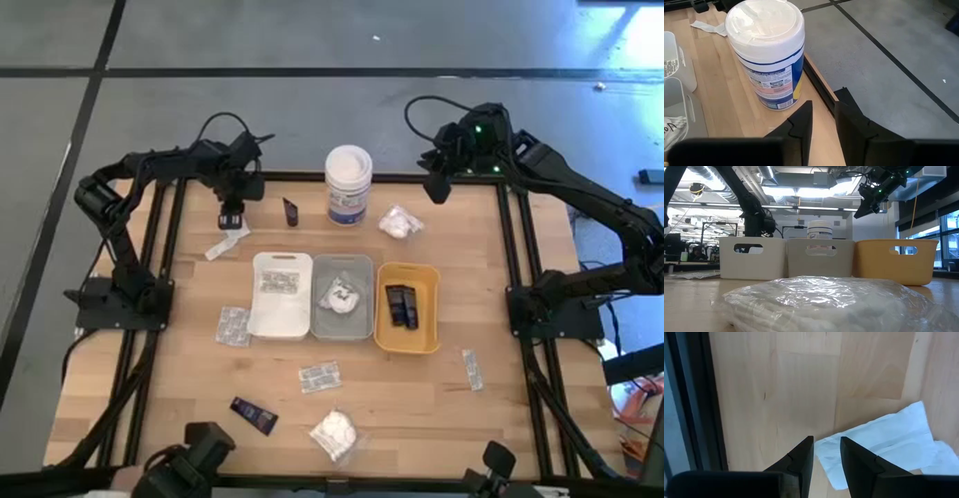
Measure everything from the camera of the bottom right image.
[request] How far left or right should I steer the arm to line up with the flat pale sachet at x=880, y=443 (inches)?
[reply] 1.7 inches to the right or so.
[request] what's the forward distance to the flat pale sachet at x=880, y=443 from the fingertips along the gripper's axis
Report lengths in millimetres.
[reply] Something like 6 millimetres.
